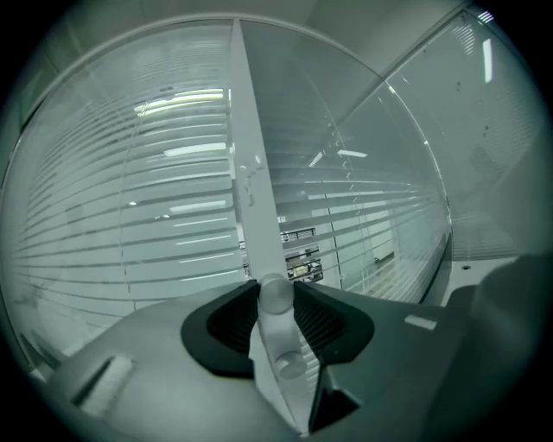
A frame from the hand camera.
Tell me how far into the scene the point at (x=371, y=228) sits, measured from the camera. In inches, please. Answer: 7.8 in.
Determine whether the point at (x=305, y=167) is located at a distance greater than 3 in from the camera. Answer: Yep.
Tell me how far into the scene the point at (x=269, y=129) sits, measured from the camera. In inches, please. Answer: 6.3 in.
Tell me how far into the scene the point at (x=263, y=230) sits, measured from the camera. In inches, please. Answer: 4.4 in.
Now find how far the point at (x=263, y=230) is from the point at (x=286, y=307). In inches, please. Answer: 2.7 in.
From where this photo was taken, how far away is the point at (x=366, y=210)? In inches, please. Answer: 7.9 in.
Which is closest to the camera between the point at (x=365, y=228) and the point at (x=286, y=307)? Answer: The point at (x=286, y=307).
